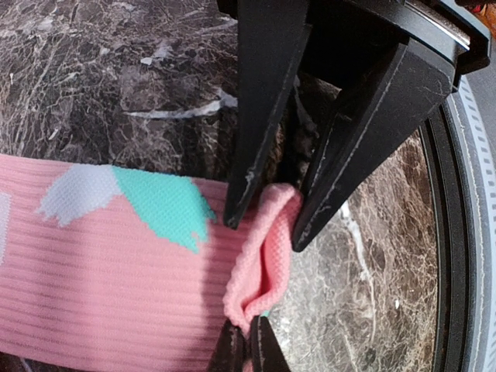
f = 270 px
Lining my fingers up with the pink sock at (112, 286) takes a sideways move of 5.0cm to the left.
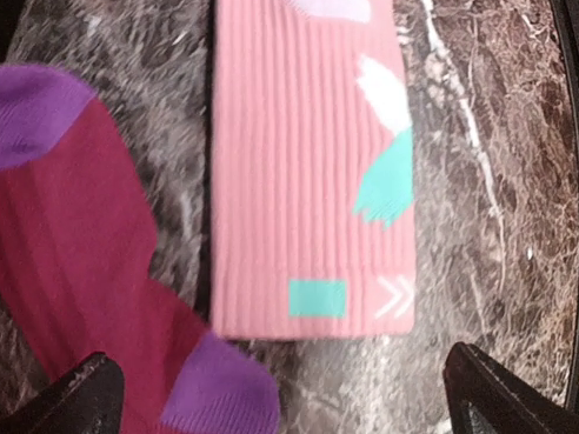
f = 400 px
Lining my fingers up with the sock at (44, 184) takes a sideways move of 9.3cm to the left.
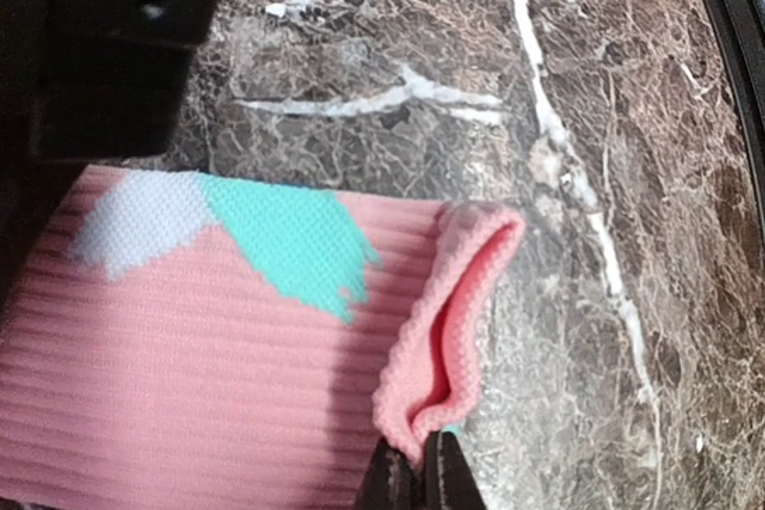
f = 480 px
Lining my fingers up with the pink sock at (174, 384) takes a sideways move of 5.2cm to the left.
